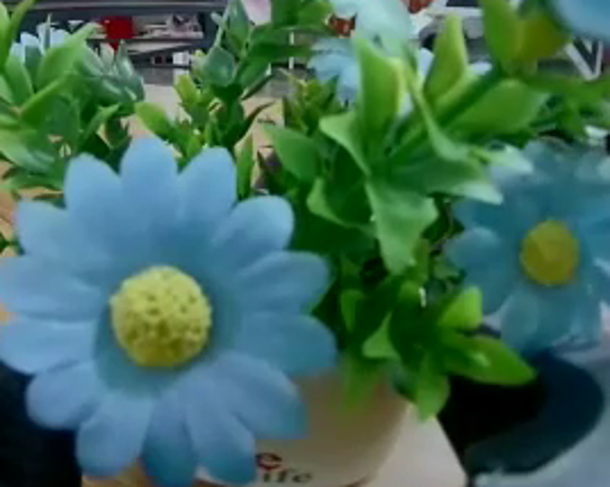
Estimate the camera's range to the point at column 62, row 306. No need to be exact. ~7cm
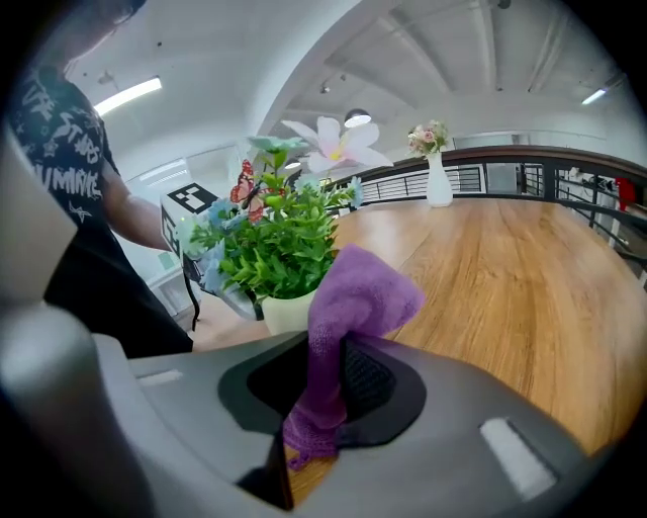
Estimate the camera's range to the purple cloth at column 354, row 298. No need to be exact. ~10cm
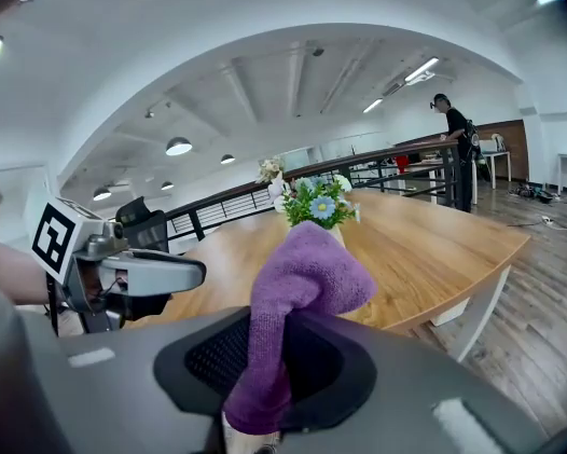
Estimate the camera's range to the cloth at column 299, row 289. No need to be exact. ~10cm
